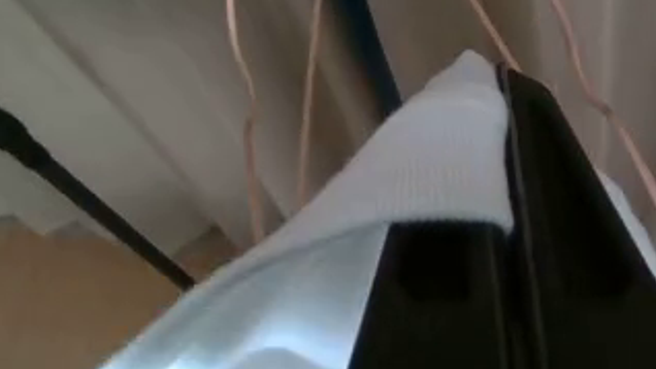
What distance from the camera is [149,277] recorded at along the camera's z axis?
1.607 m

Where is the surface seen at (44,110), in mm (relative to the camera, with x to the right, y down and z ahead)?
(-440, -121, 1135)

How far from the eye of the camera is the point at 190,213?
1451 millimetres

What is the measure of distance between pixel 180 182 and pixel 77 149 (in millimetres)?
186

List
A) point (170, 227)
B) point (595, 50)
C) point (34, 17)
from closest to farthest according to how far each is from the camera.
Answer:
1. point (595, 50)
2. point (34, 17)
3. point (170, 227)

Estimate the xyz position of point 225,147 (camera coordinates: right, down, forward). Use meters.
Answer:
(-0.159, -0.062, 1.128)

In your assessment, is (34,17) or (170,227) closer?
(34,17)

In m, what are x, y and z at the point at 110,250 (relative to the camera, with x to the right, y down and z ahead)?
(-0.493, 0.148, 1.679)

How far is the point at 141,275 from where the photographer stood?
161.8cm

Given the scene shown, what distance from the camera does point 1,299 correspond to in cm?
170.0

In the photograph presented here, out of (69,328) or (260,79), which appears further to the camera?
(69,328)

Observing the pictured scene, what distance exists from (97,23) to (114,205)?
2.019ft

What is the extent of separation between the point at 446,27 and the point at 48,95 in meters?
0.659

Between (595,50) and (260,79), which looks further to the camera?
(260,79)

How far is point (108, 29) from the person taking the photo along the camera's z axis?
2.949 feet

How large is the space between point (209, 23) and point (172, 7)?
1.99 inches

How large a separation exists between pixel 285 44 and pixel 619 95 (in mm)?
437

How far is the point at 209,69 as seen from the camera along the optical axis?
87.4cm

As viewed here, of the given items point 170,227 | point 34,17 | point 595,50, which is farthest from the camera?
point 170,227

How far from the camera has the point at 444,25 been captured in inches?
29.32

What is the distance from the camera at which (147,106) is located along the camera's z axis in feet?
3.435

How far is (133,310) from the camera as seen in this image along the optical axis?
5.171 feet

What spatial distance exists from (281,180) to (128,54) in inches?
12.12
